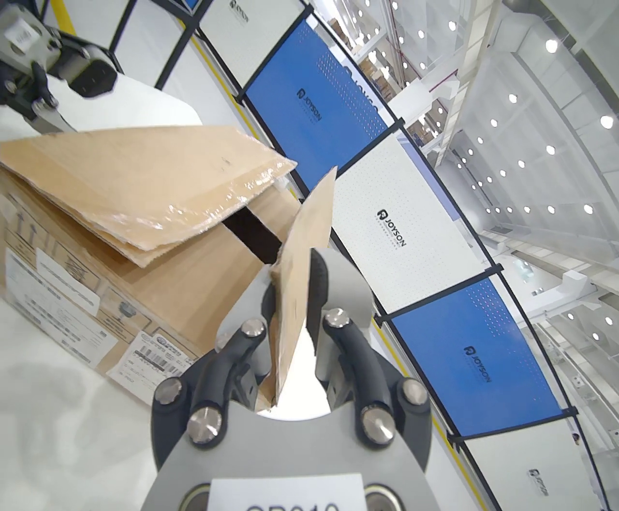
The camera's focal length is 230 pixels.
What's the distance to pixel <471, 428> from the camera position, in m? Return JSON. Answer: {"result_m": 2.07}
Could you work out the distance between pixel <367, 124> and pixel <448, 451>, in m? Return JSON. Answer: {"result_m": 2.99}
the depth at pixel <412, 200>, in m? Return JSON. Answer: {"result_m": 2.06}
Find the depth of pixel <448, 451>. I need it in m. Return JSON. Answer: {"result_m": 1.96}
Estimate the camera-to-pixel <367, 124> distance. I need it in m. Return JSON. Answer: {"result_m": 2.06}
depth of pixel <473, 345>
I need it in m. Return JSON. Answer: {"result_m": 2.00}
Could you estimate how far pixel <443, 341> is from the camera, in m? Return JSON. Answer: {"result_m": 2.12}
